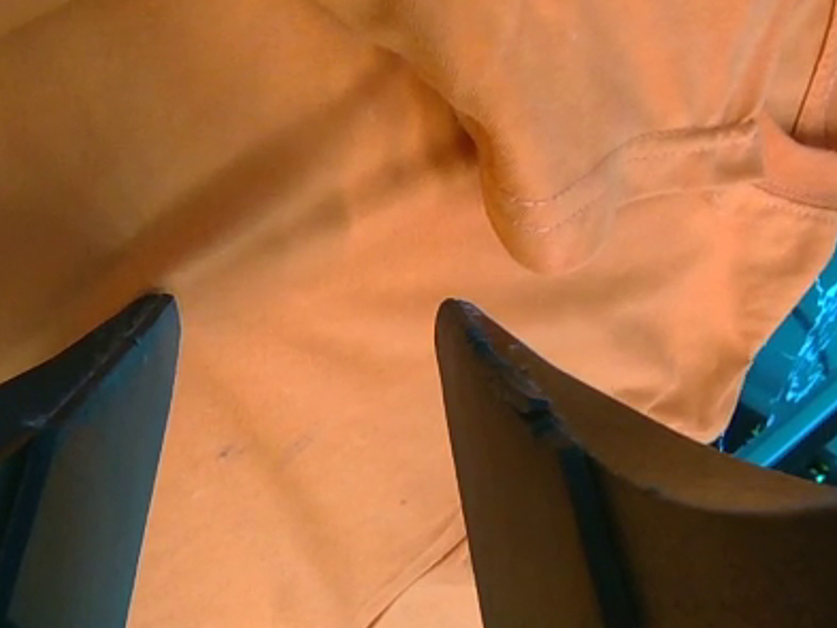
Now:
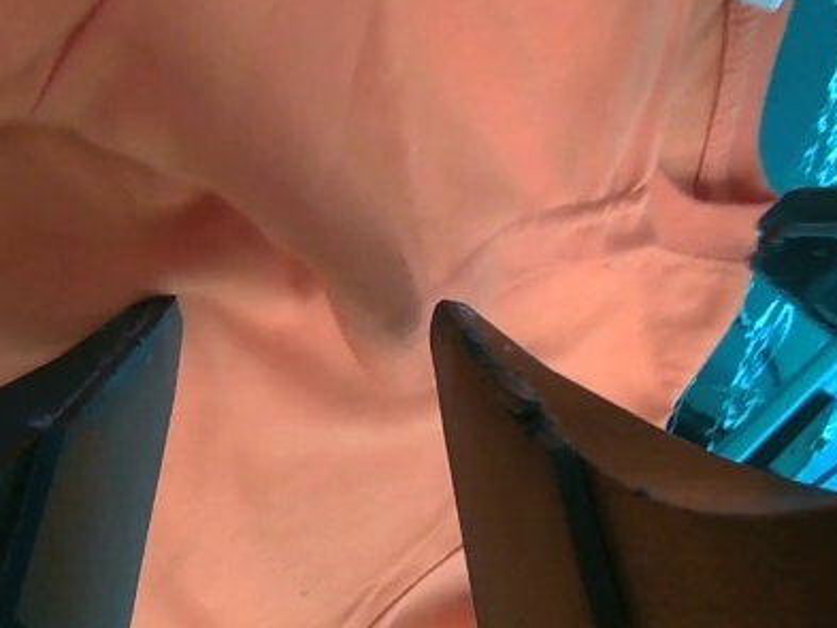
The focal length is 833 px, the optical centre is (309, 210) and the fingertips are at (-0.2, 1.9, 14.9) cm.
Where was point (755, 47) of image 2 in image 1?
out of view
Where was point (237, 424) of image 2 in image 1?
[371, 308]
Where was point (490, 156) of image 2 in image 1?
[627, 64]
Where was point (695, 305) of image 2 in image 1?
[784, 252]
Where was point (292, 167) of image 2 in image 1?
[471, 39]
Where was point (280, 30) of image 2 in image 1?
out of view
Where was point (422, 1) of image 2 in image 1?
out of view
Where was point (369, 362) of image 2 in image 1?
[515, 243]
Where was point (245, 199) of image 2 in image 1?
[428, 64]
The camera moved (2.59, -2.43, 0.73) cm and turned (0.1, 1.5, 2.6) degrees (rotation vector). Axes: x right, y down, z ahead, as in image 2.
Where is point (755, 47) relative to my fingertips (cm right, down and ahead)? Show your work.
In image 1: out of view, so can't triangulate
Depth by eye ≈ 24.0 cm
Right of the camera ≈ 13.0 cm
Down from the camera ≈ -4.7 cm
From the fingertips = (right, down, depth) - fingertips = (13.0, -4.7, 24.0) - (-0.2, 1.9, 14.9) = (13.2, -6.6, 9.1) cm
Would closing now pinch that exact spot? no
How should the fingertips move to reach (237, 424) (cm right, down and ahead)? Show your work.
In image 1: (371, 308)
Lens distortion: small
Corrected for the turn = (371, 308) rotated by (-0.1, -1.5, -2.6) degrees = (354, 307)
Parallax in x = 354 - 237 = 117 px
Pixels from centre = 354 - 309 = 45 px
Depth = (focal length × move right - pixels from centre × move ahead) / parallax = (833 × 2.59 - 45 × 0.73) / 117 = (2157.47 - 32.85) / 117 = 2124.62 / 117 = 18.2 cm
Right of the camera = (x - centre x) × depth / focal length = (237 - 309) × 18.2 / 833 = -1.6 cm
Down from the camera = (y - centre y) × depth / focal length = (424 - 210) × 18.2 / 833 = 4.7 cm
From the fingertips = (right, down, depth) - fingertips = (-1.6, 4.7, 18.2) - (-0.2, 1.9, 14.9) = (-1.4, 2.8, 3.3) cm
Would closing now pinch that exact spot? no
